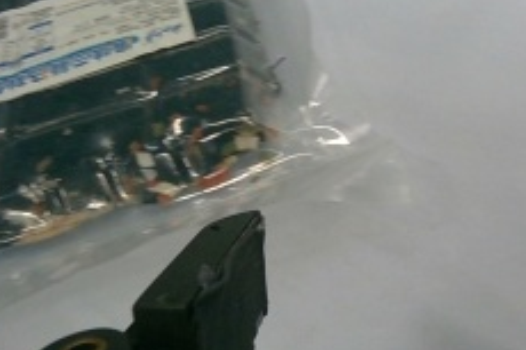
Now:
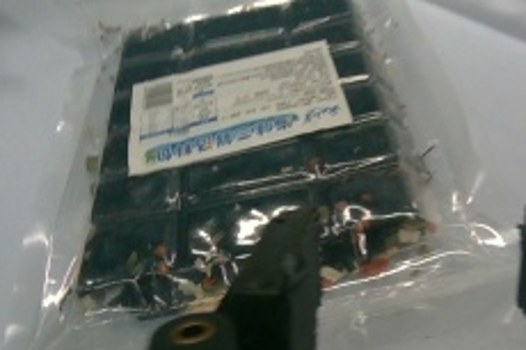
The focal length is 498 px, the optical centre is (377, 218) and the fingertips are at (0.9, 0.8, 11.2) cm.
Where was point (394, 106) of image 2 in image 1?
[245, 21]
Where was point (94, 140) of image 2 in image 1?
out of view
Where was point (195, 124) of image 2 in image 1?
[29, 56]
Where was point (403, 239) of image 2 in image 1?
[241, 145]
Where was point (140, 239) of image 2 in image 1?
out of view
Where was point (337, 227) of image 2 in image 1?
[169, 140]
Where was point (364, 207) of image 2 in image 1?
[198, 117]
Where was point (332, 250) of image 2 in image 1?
[166, 163]
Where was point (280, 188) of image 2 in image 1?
[114, 109]
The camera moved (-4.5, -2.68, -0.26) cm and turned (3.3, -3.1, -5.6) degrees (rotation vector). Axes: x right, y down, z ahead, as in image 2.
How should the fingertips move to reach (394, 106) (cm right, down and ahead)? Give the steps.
Same point in image 1: (245, 21)
Lens distortion: small
Corrected for the turn = (245, 21) rotated by (-3.3, 3.1, 5.6) degrees = (294, 45)
Shift in x = 294 - 394 = -100 px
Pixels from centre = 294 - 377 = -83 px
Depth = (focal length * move right - pixels from centre * move ahead) / shift = (498 * (-4.5) - (-83) * (-0.26)) / (-100) = (-2241 - 21.58) / (-100) = -2262.58 / (-100) = 22.6 cm
Right of the camera = (x - centre x) * depth / focal length = (394 - 377) * 22.6 / 498 = 0.8 cm
Down from the camera = (y - centre y) * depth / focal length = (106 - 218) * 22.6 / 498 = -5.1 cm
Offset = (right, down, depth) - fingertips = (0.8, -5.1, 22.6) - (0.9, 0.8, 11.2) = (-0.1, -5.9, 11.4) cm
Between the fingers? no
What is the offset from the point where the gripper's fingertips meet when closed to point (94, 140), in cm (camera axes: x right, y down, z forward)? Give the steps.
Same point in image 1: out of view, so can't triangulate
Estimated depth ≈ 24.6 cm
Right of the camera = (x - centre x) * depth / focal length = (94 - 377) * 24.6 / 498 = -14.0 cm
Down from the camera = (y - centre y) * depth / focal length = (140 - 218) * 24.6 / 498 = -3.9 cm
Offset = (right, down, depth) - fingertips = (-14.0, -3.9, 24.6) - (0.9, 0.8, 11.2) = (-14.9, -4.7, 13.4) cm
Between the fingers? no
